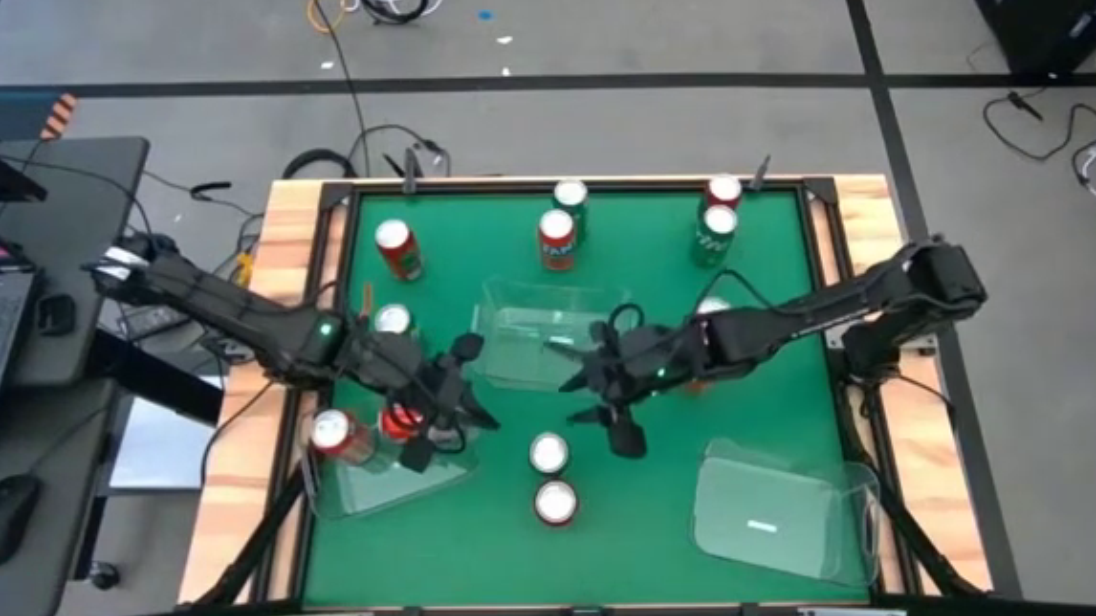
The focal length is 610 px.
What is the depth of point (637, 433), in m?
0.78
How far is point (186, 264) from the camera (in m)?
0.69
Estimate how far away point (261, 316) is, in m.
0.71
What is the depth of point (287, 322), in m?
0.71
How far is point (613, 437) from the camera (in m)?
0.75
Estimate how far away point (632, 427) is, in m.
0.77
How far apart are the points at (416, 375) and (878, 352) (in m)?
0.65
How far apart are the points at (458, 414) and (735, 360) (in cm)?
34.9
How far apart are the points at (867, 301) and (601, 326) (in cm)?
33.0
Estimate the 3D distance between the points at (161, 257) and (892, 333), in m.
0.91
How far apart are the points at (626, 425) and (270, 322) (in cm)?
44.2
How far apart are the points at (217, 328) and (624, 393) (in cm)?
55.0
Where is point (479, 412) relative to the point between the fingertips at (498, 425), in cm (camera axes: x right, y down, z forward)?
-2.3, -2.2, -1.9
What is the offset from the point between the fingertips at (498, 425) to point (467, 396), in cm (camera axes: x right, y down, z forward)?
-3.5, -4.5, -3.5
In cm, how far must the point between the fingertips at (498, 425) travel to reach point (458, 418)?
6.7
